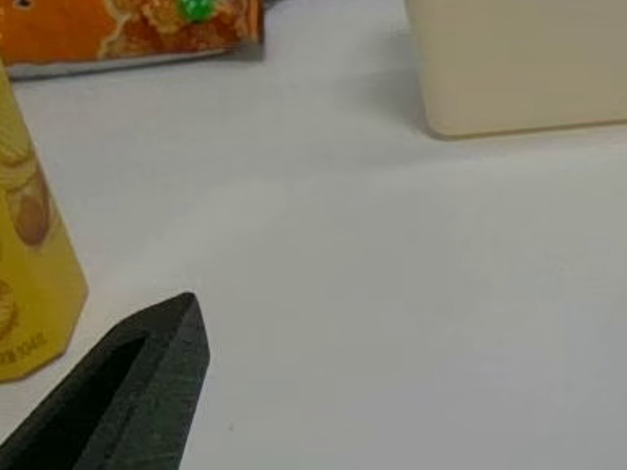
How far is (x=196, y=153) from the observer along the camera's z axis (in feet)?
1.60

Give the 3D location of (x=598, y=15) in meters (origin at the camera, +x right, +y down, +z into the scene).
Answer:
(0.109, -0.084, 0.404)

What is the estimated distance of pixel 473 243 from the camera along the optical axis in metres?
0.37

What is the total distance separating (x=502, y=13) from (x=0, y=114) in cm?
18.2

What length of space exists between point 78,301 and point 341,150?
5.26 inches

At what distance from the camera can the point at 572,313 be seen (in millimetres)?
325

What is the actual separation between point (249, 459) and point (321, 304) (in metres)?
0.07

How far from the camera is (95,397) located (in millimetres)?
106

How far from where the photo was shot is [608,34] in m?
0.41

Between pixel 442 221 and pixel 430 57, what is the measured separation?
0.07 m

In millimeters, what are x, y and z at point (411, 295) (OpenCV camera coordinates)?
(33, 20, 354)

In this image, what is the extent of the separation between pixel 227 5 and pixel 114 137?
0.10 m

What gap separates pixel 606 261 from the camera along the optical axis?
1.136 ft

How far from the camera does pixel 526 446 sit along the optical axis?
0.28 meters

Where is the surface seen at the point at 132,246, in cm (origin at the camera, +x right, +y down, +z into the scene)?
(-6.6, 0.6, 42.4)

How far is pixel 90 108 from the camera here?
0.56m

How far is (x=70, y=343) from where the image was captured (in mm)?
375
